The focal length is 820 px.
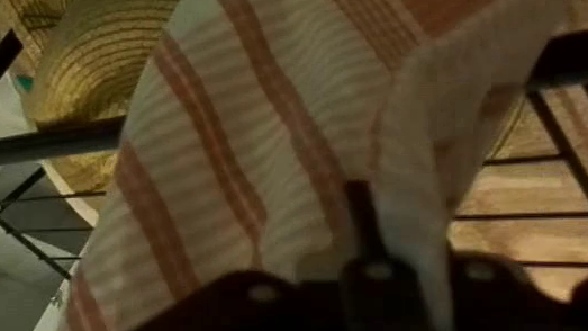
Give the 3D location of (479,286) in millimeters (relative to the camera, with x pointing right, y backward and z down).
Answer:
(28, -127, 18)

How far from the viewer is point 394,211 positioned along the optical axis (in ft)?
0.49

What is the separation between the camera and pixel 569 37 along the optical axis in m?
0.22

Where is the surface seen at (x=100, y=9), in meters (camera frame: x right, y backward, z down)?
(-0.084, -0.350, -0.067)

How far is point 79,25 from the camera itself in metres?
0.36

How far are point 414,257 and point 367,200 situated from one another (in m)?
0.02

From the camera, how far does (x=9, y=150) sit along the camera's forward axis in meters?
0.41

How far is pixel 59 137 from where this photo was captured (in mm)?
376

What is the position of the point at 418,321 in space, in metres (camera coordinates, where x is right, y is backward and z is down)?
(0.016, -0.111, 0.021)

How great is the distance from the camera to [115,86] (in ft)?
1.20

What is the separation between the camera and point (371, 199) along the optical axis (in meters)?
0.15

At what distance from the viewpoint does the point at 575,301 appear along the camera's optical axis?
0.13m

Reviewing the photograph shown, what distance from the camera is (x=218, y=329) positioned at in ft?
0.36
